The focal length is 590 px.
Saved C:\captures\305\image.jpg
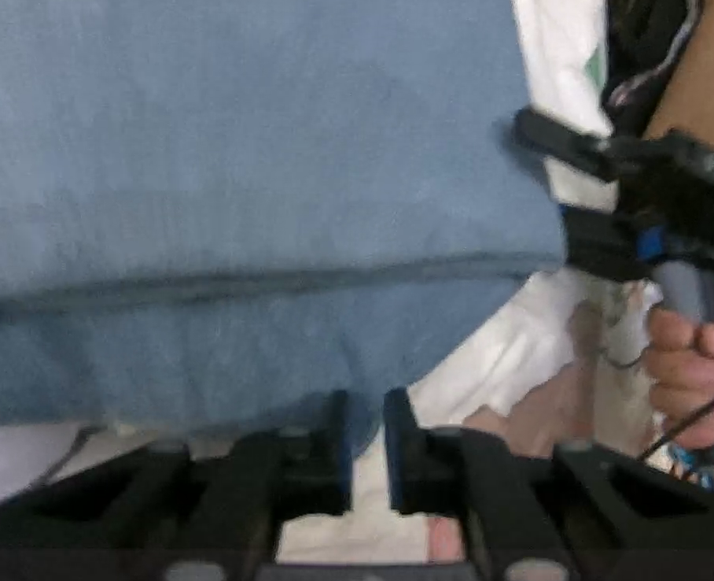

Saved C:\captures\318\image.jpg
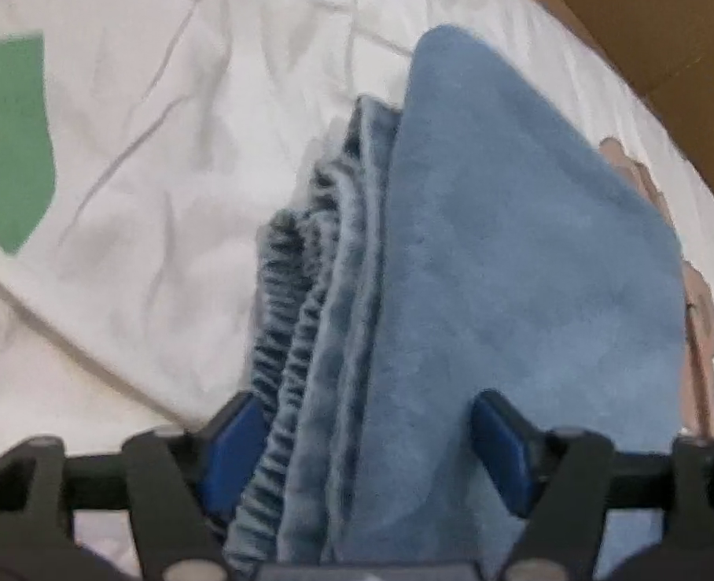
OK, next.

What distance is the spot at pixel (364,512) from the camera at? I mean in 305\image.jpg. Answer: 20.5 cm.
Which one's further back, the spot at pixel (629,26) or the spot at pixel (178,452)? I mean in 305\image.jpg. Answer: The spot at pixel (629,26) is the farther one.
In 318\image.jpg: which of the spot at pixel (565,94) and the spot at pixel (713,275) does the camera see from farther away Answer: The spot at pixel (713,275) is deeper.
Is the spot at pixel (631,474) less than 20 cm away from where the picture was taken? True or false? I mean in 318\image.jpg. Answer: true
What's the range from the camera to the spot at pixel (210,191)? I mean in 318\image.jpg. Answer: Around 19.8 cm.
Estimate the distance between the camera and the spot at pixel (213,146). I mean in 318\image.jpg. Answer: 20.3 cm from the camera.
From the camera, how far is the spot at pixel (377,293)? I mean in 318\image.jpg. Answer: About 14.0 cm from the camera.
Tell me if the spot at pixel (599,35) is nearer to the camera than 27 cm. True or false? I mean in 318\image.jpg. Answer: false
